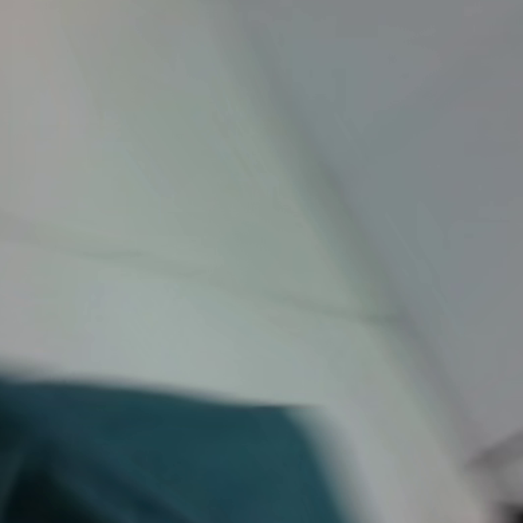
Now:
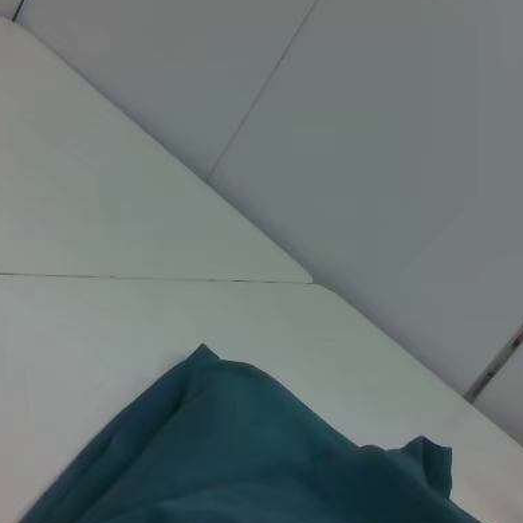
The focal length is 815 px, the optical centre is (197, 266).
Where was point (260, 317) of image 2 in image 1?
[384, 339]
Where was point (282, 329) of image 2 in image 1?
[400, 356]
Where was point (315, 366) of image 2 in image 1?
[421, 401]
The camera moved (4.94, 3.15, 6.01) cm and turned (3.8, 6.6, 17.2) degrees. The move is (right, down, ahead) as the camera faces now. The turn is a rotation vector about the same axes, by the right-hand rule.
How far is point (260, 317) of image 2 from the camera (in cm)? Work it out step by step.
Same point in image 1: (384, 339)
Lens distortion: small
Corrected for the turn = (384, 339) rotated by (-3.8, -6.6, -17.2) degrees = (310, 347)
Disparity in x = 310 - 260 = 50 px
Pixels from centre = 310 - 197 = 113 px
Depth = (focal length · move right - pixels from centre · move ahead) / disparity = (815 · 4.94 - 113 · 6.01) / 50 = (4026.1 - 679.13) / 50 = 3346.97 / 50 = 66.9 cm
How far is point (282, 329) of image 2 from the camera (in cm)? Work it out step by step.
Same point in image 1: (400, 356)
Lens distortion: small
Corrected for the turn = (400, 356) rotated by (-3.8, -6.6, -17.2) degrees = (330, 358)
Disparity in x = 330 - 282 = 48 px
Pixels from centre = 330 - 197 = 133 px
Depth = (focal length · move right - pixels from centre · move ahead) / disparity = (815 · 4.94 - 133 · 6.01) / 48 = (4026.1 - 799.33) / 48 = 3226.77 / 48 = 67.2 cm
